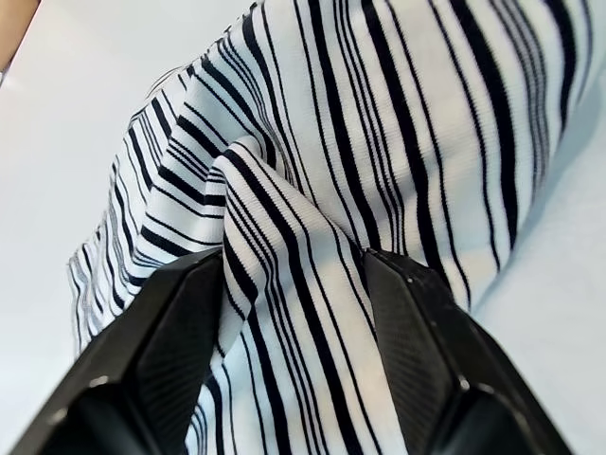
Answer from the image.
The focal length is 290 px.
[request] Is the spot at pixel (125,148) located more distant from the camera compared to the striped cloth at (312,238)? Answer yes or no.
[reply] yes
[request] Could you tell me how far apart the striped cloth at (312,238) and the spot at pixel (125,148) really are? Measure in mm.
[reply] 119
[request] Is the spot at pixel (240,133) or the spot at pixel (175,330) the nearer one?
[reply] spot at pixel (175,330)
